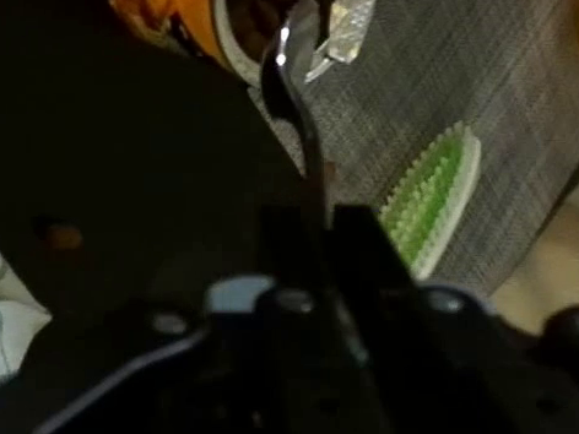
Let me check the distance from the surface at 171,319 to the surface at 239,261.
328 millimeters

Do you think the surface at 391,77 or the surface at 548,4 is closer to the camera?
the surface at 391,77

The surface at 548,4 and the surface at 391,77: distance?
152 millimeters

How far back from the lens is the surface at 171,319?
119 millimeters

